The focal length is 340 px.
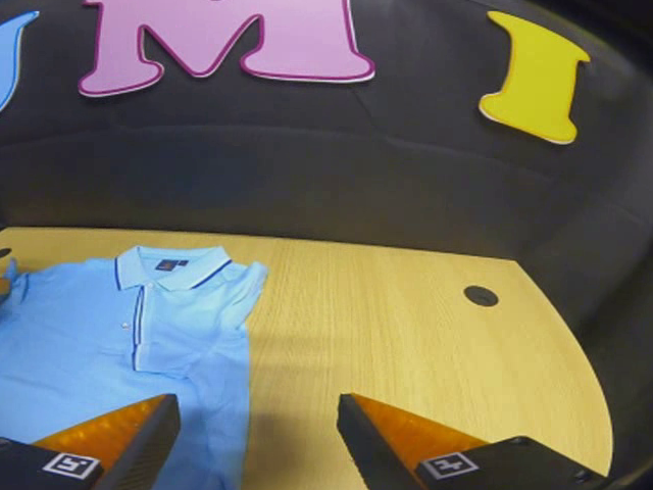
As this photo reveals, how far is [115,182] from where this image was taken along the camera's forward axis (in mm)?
488

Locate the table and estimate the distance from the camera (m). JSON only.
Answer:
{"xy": [401, 346], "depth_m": 0.380}

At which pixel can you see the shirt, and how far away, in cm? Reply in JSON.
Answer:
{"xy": [93, 346], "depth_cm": 28.7}

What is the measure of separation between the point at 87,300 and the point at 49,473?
0.411 m

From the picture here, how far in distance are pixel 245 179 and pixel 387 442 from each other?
47.8 cm

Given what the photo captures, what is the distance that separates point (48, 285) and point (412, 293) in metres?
0.584

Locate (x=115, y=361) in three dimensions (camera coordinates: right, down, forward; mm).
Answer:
(-224, 143, 276)

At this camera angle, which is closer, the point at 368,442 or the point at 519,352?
the point at 368,442

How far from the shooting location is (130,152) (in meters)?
0.448

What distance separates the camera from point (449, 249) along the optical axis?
61.2cm

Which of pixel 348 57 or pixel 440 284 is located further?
pixel 440 284

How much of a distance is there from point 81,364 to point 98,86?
18.15 inches

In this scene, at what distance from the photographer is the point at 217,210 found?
1.789 feet

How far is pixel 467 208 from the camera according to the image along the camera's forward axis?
1.792ft

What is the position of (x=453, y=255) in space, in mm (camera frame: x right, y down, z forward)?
(258, 19, 623)

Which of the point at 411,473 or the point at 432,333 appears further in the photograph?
the point at 432,333

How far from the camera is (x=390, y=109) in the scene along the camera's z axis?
1.379 ft

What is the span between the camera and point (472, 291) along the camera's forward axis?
0.516m

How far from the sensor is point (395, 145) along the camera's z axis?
1.517 feet
